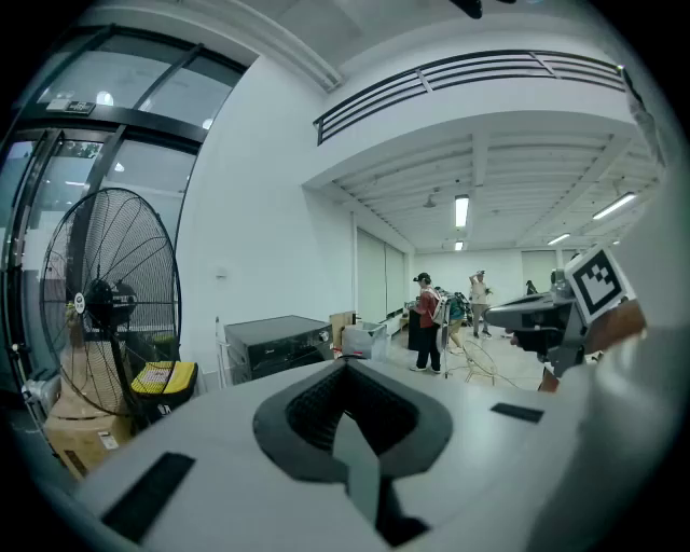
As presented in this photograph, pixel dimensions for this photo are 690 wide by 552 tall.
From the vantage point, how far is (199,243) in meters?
1.046

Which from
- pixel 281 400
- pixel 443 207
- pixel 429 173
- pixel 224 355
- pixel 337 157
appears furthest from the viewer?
pixel 443 207

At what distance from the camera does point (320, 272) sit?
214.2cm

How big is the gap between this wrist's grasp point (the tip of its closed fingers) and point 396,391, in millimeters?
47

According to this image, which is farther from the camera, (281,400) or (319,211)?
(319,211)

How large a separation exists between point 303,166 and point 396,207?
1.948 metres

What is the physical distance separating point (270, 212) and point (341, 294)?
1.514 m

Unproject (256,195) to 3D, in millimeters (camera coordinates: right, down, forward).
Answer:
(-869, -840, 1423)

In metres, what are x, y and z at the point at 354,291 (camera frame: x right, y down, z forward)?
(0.196, 0.215, 2.728)

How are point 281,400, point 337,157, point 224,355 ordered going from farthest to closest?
1. point 337,157
2. point 224,355
3. point 281,400

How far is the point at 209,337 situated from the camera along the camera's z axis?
1069 millimetres

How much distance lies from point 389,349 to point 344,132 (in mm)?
3876

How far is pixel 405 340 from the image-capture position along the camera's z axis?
3.841 m

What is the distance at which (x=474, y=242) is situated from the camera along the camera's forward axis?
417.2cm

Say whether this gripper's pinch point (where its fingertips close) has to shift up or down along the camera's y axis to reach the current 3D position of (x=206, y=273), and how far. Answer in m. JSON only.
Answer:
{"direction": "up", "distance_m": 0.099}

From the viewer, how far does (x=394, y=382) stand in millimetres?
75

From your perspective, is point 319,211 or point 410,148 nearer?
point 410,148

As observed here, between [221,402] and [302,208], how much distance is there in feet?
6.969

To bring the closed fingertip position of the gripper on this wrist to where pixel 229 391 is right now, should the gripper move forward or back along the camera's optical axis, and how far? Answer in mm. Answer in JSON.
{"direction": "back", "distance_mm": 49}

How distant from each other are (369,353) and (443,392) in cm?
225.9

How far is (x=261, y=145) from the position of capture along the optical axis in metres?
1.404

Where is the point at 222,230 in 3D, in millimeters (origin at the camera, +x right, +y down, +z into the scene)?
(-1036, -423, 1193)

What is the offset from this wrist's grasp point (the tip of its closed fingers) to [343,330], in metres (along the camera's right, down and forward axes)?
(0.005, 0.734, 2.307)

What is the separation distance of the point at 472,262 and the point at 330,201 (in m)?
5.125

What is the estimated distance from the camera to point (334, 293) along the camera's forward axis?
7.725ft

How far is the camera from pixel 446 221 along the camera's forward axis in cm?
338.1

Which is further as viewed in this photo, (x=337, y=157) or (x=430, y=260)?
(x=430, y=260)
